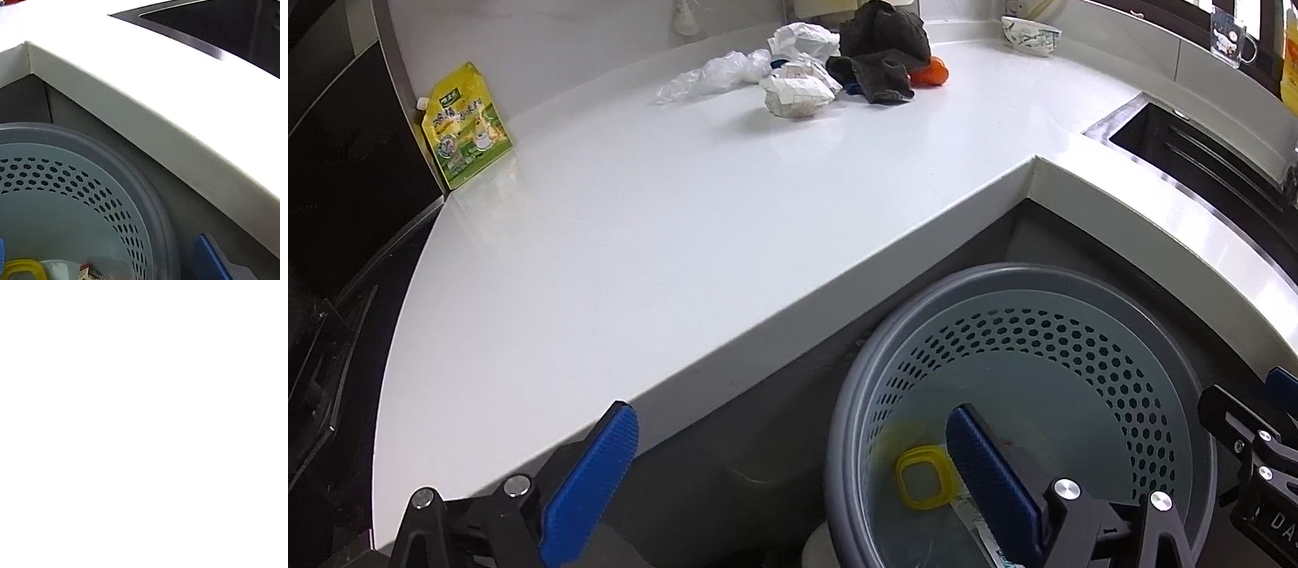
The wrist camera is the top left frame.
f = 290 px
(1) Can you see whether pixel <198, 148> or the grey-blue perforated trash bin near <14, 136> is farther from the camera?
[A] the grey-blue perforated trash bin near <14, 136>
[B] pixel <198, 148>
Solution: [A]
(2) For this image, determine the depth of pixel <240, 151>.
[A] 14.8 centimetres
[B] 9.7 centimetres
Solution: [A]
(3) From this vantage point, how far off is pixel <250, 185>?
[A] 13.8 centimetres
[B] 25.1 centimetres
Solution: [A]
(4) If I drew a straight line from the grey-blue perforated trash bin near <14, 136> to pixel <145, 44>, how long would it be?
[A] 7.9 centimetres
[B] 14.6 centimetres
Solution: [B]
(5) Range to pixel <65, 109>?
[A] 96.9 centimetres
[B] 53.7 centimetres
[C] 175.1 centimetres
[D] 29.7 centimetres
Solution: [D]
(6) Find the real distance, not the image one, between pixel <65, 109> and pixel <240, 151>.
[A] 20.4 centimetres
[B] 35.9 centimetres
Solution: [A]
